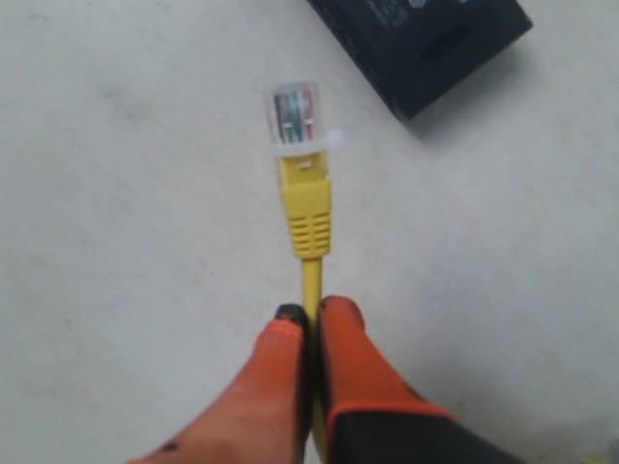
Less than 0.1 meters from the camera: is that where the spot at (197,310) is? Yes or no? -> no
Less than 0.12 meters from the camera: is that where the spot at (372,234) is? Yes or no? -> no
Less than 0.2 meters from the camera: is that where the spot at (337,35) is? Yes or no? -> yes
